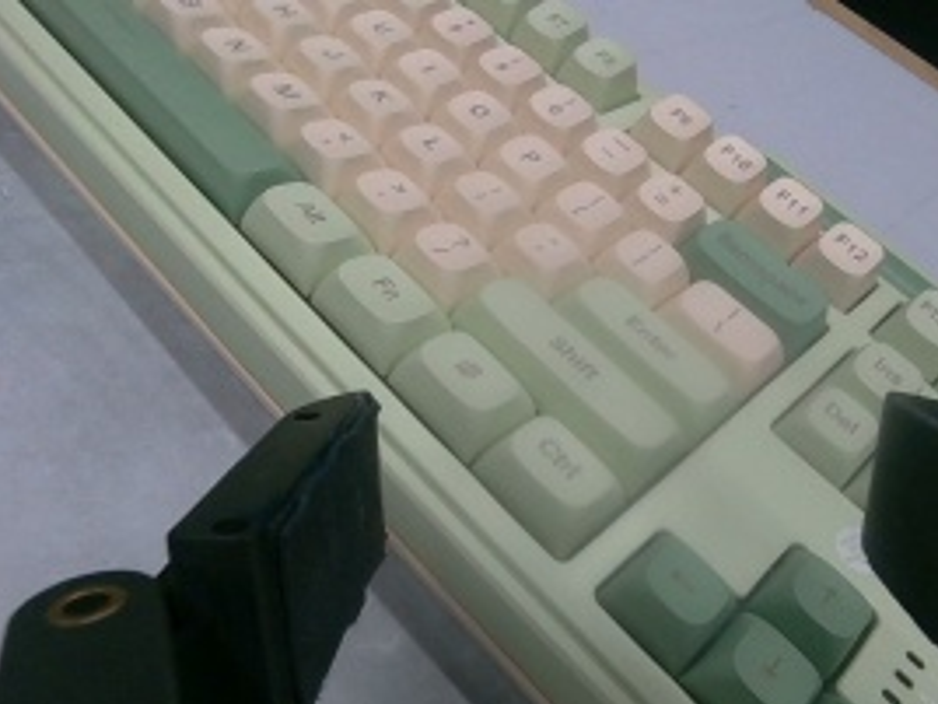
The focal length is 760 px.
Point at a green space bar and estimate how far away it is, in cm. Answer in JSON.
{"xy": [127, 54], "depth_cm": 16.3}
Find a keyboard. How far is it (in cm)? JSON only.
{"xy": [470, 232], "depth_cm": 16.4}
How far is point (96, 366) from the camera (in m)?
0.15
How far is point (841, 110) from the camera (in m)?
0.33
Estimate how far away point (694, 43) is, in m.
0.33
